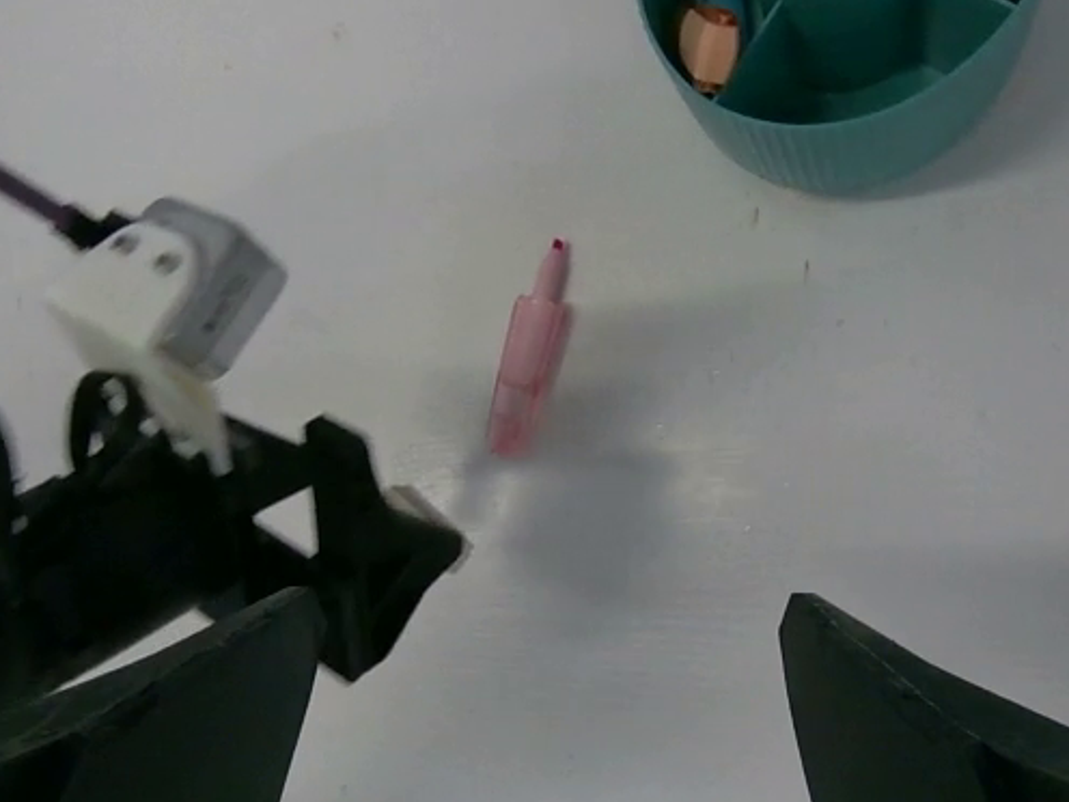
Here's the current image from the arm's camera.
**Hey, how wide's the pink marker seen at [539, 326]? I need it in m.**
From the image, the width of the pink marker seen at [539, 326] is estimated at 0.03 m.

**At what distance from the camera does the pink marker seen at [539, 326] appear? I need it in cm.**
From the lens, the pink marker seen at [539, 326] is about 43 cm away.

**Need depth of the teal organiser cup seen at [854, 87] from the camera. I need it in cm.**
Relative to the camera, the teal organiser cup seen at [854, 87] sits at a depth of 36 cm.

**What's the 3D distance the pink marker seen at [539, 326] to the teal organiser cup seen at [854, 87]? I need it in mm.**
Straight-line distance, the pink marker seen at [539, 326] to the teal organiser cup seen at [854, 87]: 179 mm.

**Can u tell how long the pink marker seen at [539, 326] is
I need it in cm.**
Tip to tip, the pink marker seen at [539, 326] measures about 11 cm.

